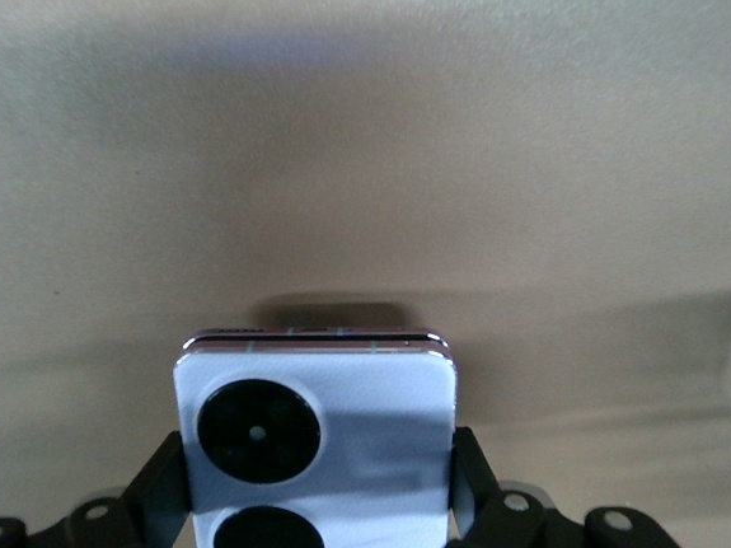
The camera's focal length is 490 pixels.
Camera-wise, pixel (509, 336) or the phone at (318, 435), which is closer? the phone at (318, 435)
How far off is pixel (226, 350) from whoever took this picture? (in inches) 5.1 in
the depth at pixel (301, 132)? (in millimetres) 138 mm
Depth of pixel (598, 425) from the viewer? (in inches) 7.3 in
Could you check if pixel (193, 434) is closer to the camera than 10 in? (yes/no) yes
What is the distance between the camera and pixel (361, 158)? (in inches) 5.6 in
